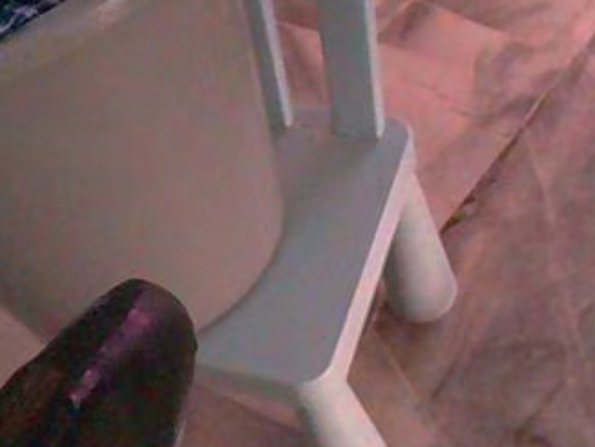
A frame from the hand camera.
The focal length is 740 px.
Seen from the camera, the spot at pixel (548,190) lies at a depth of 95 cm.
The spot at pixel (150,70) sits 40 cm from the camera.
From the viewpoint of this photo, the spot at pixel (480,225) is 94 cm away.
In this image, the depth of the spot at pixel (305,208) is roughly 66 cm.
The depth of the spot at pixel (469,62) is 113 cm.
